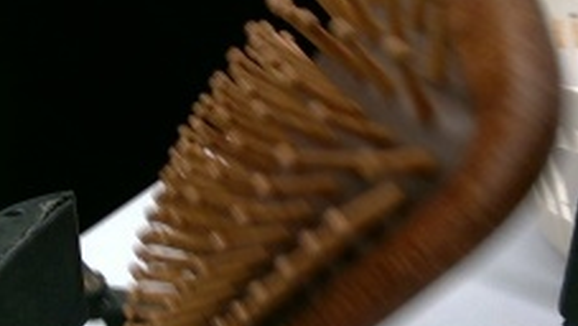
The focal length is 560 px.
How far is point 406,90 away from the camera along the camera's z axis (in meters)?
0.09

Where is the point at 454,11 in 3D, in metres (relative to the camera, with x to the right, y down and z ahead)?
(0.026, -0.023, 0.087)

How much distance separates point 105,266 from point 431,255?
39.0cm

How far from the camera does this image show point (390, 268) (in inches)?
3.20

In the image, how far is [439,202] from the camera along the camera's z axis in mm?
77

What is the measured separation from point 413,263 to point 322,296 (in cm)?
1.9

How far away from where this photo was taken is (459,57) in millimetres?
84

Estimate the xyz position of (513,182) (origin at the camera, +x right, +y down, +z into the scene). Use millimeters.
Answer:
(29, 3, 73)

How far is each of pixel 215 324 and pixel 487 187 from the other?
0.222 ft

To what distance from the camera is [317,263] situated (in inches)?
3.58

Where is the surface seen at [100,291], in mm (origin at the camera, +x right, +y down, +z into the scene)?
(-68, 47, 196)

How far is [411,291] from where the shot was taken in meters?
0.08

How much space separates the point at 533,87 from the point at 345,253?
36mm

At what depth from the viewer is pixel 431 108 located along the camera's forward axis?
8.3 cm

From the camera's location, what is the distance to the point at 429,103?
83 millimetres

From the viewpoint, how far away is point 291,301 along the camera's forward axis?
9.7 centimetres
